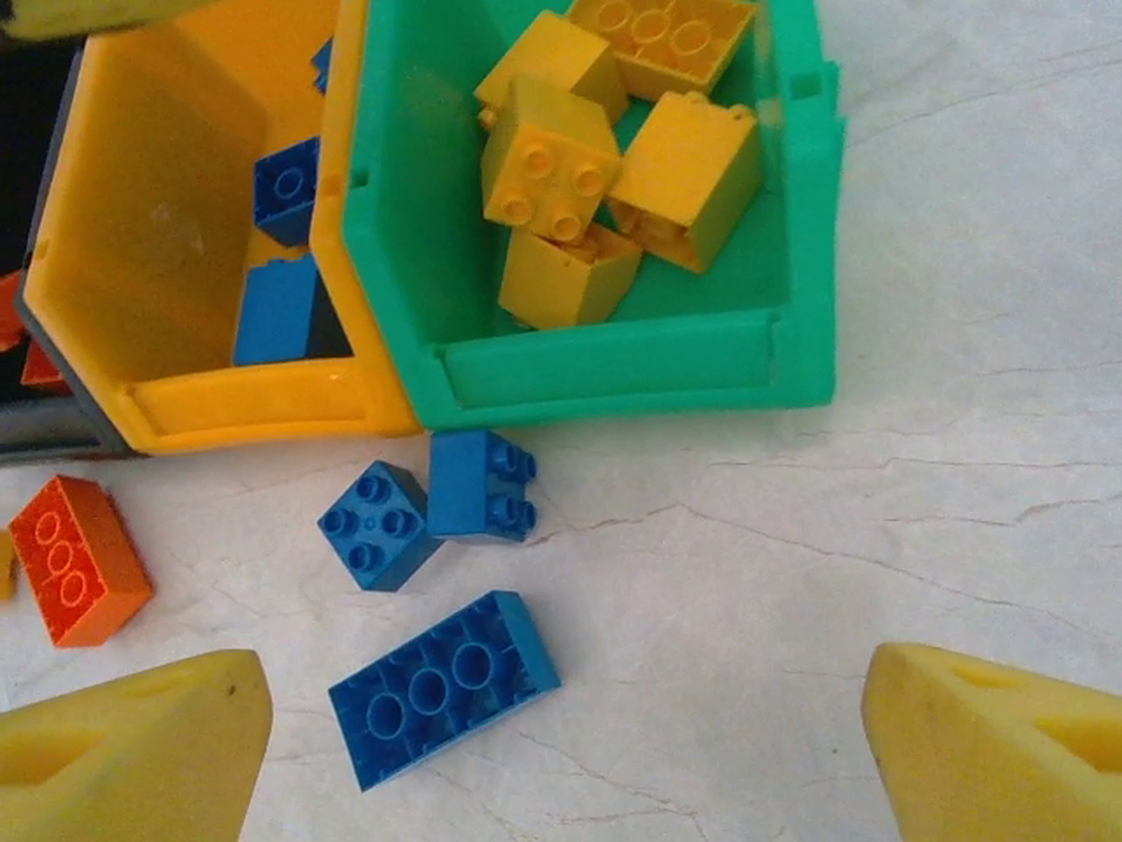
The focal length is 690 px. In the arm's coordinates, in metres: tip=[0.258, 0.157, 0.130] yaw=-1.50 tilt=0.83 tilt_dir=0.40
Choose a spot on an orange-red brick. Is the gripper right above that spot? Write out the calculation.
Orange-red brick: pixel (76, 555)
Where the gripper would land: (697, 662)
Gap right in the image ≈ -0.236 m
Gap up in the image ≈ 0.040 m
Image right, in the arm's axes = (cos(yaw), sin(yaw)) = (cos(-1.50), sin(-1.50)) = (0.071, -0.997)
Image up, in the arm's axes = (-sin(yaw), cos(yaw)) = (0.997, 0.071)
Move = gap right · image right + gap up · image up = -0.236 · (0.071, -0.997) + 0.040 · (0.997, 0.071) = (0.023, 0.238) m
Goal = tip + move = (0.258, 0.157) + (0.023, 0.238) = (0.281, 0.395) m
Distance to move = √(0.023² + 0.238²) = 0.239 m
Lined up (within 0.02 m)? 0.239 ≥ 0.02, so no
